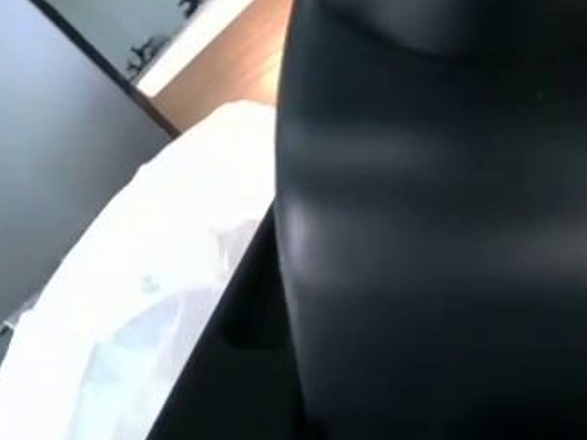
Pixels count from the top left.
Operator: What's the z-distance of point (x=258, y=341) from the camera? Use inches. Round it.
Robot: about 3 in
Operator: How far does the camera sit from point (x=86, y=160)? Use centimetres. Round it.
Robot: about 63 cm
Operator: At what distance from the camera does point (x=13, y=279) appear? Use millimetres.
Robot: about 777 mm
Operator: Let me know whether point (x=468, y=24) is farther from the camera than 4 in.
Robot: no
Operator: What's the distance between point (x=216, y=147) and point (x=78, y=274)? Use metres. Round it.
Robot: about 0.09 m
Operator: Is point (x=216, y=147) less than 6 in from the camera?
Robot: no
